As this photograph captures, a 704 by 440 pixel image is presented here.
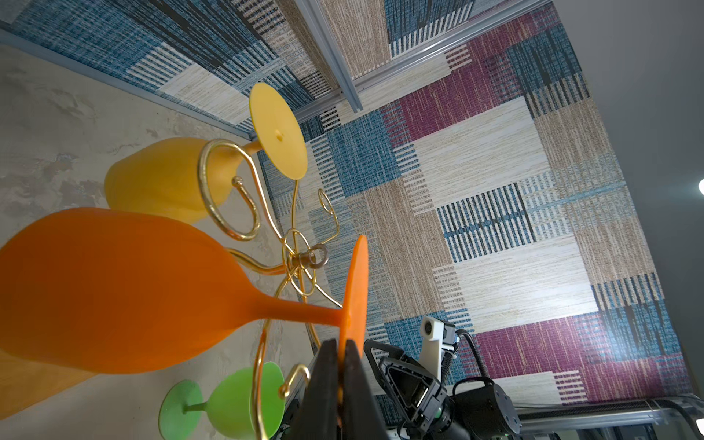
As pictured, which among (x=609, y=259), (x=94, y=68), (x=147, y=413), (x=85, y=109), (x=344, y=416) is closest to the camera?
(x=344, y=416)

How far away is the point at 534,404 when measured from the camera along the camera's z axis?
0.695m

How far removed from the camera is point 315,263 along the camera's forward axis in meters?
0.218

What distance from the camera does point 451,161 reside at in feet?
2.357

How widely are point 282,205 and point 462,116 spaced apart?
629 millimetres

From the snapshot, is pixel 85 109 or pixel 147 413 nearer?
pixel 147 413

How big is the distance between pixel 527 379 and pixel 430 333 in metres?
0.534

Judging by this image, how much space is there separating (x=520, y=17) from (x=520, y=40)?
0.061m

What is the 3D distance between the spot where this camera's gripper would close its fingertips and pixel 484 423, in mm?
417

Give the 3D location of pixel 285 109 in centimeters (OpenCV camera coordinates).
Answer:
(-4.7, -8.7, 22.3)

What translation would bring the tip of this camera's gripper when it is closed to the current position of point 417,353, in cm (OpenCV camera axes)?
(25.0, 36.1, 67.9)

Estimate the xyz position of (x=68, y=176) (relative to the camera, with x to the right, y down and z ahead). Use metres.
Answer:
(-0.378, -0.047, 0.346)

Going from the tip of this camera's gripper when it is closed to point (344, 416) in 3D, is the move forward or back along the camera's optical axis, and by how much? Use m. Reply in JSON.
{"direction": "back", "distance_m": 0.032}

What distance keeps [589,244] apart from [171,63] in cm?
105.3

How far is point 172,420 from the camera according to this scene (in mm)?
375

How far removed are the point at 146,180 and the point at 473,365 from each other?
89.2cm

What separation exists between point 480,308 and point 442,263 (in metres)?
0.159

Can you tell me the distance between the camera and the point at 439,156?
72.7 centimetres

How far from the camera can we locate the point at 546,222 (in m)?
0.657

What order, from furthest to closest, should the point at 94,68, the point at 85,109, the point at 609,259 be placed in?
the point at 609,259 > the point at 94,68 > the point at 85,109

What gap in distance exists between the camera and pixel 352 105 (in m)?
0.716

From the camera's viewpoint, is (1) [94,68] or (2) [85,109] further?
(1) [94,68]

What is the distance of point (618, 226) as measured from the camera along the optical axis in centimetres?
61.3

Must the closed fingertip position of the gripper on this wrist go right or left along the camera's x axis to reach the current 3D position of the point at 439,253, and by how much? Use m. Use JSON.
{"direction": "right", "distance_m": 0.304}

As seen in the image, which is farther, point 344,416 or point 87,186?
point 87,186

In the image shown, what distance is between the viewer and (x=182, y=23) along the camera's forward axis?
1.413 ft

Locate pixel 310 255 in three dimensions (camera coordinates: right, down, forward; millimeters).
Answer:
(-24, 35, 214)
